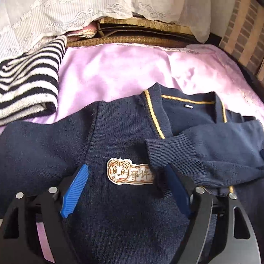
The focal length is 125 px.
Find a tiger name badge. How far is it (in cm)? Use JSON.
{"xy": [127, 172], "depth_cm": 11.2}
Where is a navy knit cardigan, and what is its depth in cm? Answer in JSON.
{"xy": [119, 126], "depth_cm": 14.1}
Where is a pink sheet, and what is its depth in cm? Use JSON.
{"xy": [117, 69], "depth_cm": 22.3}
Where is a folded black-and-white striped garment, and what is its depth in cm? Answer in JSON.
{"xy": [24, 85], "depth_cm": 13.6}
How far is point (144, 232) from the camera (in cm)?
7.7
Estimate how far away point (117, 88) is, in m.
0.199
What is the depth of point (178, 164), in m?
0.118
